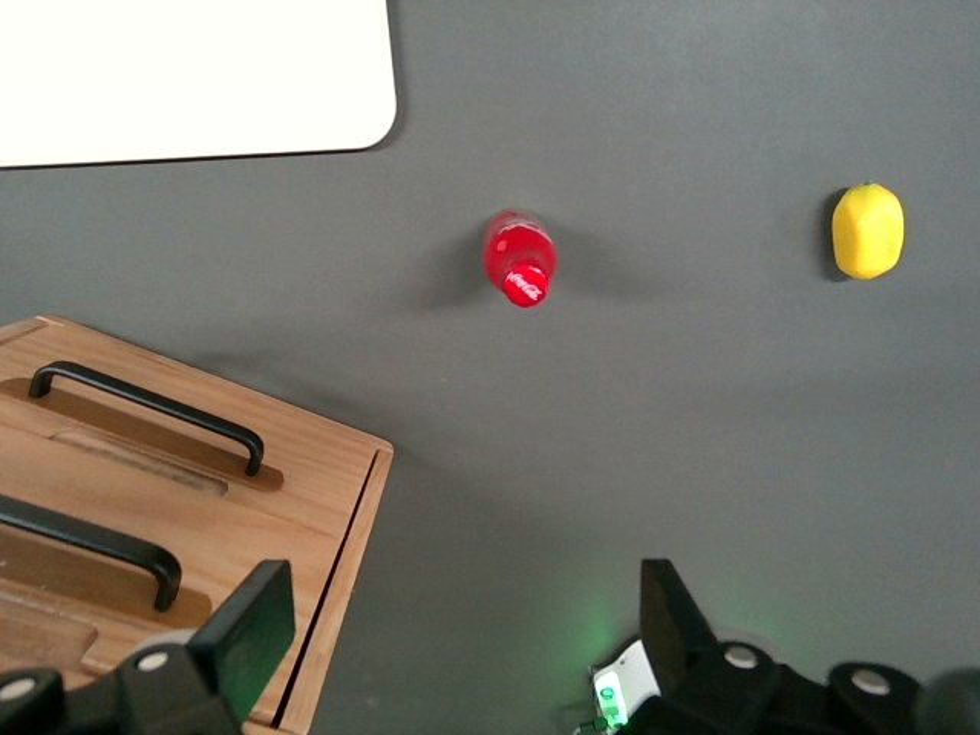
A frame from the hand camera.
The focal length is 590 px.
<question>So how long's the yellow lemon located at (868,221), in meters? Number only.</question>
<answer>0.079</answer>
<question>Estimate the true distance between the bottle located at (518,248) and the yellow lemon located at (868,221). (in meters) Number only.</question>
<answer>0.306</answer>
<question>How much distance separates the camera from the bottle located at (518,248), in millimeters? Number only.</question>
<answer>391</answer>
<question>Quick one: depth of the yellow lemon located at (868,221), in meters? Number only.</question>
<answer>0.479</answer>
